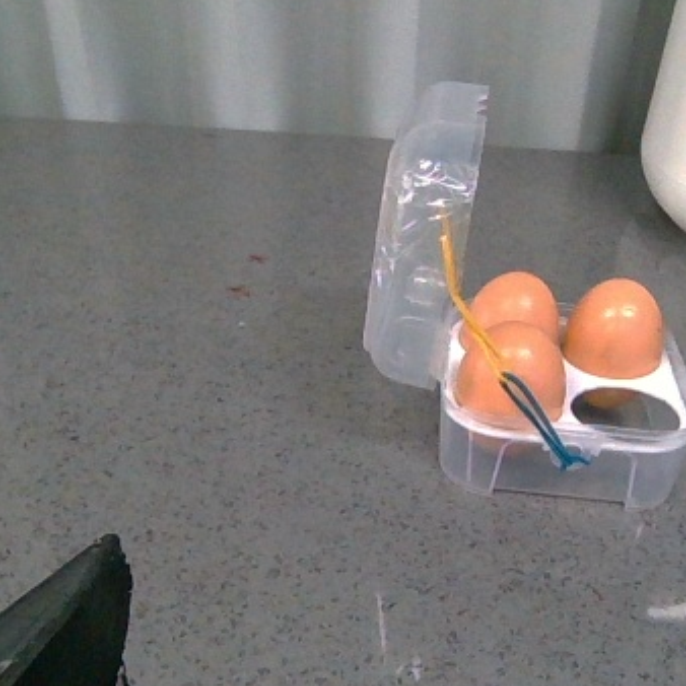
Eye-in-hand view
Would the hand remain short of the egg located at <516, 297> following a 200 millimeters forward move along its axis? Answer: Yes
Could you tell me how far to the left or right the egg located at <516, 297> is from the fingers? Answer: 47 millimeters right
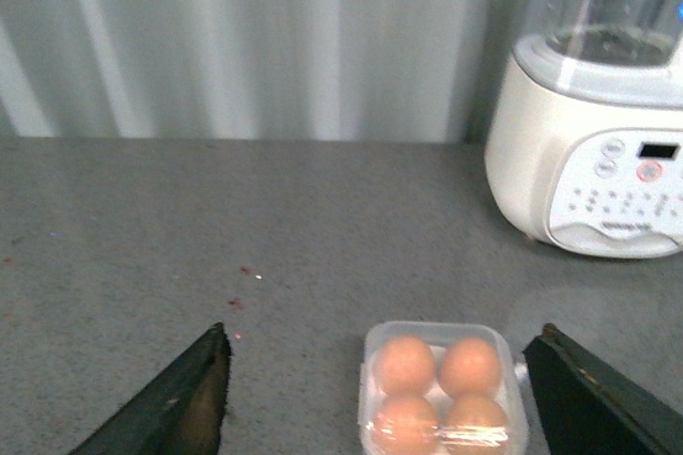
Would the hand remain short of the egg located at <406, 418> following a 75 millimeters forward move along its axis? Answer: Yes
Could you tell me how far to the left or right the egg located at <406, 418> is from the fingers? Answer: 35 millimeters right
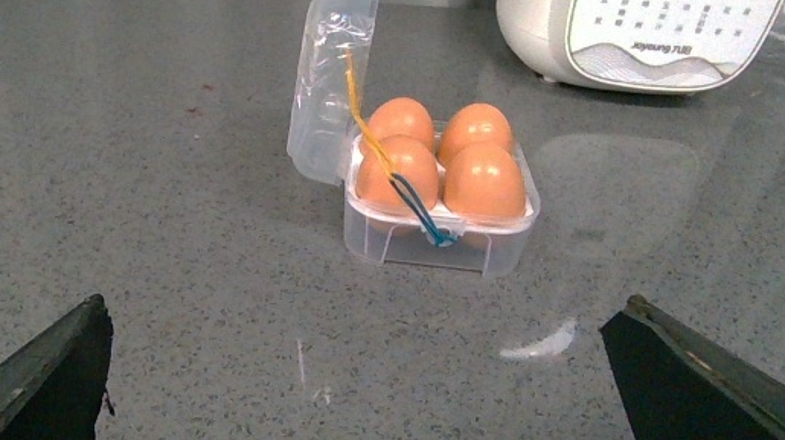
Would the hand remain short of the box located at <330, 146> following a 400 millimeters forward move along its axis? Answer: No
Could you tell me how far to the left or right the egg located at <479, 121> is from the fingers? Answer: 90 millimeters right
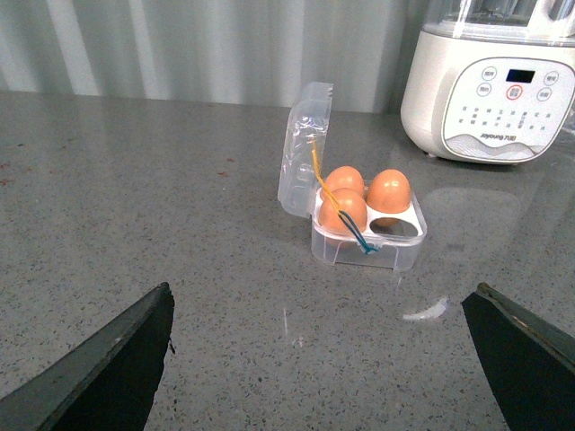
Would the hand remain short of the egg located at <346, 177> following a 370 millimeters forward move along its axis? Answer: No
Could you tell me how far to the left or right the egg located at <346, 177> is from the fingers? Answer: 49 millimeters right
